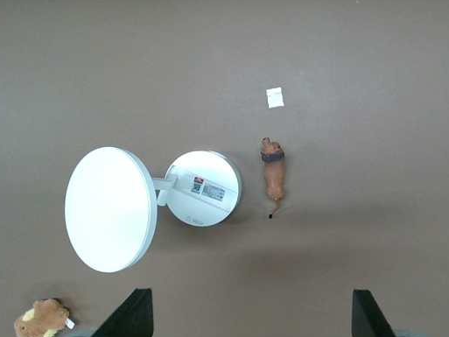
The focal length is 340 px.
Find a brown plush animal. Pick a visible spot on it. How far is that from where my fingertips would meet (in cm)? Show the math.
Where the fingertips would meet: pixel (253, 297), depth: about 16.4 cm
Brown plush animal: pixel (41, 320), depth: about 55.2 cm
Ahead = object depth - fingertip depth = 55.2 - 16.4 = 38.8 cm
Right of the fingertips: about -37.3 cm
Down from the fingertips: about 18.6 cm
Straight-line distance = sqrt(ahead^2 + right^2 + down^2) = sqrt(38.8^2 + (-37.3)^2 + 18.6^2) = 56.9 cm
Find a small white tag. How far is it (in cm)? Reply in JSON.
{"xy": [275, 97], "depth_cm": 53.6}
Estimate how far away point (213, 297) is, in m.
0.57
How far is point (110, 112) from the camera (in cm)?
55.2
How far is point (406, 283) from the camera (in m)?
0.55
